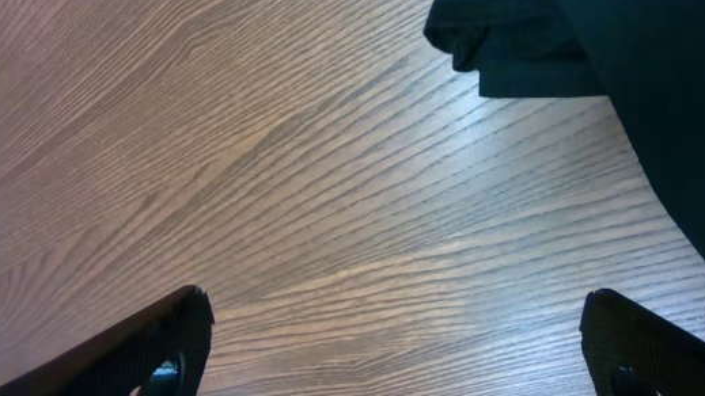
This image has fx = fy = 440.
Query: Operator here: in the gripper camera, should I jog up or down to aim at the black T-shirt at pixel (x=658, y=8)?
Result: It has to go up to point at the black T-shirt.
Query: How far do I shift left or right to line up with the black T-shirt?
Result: From here, 4.7in to the right.
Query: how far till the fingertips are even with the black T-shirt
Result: Around 5.4in forward.
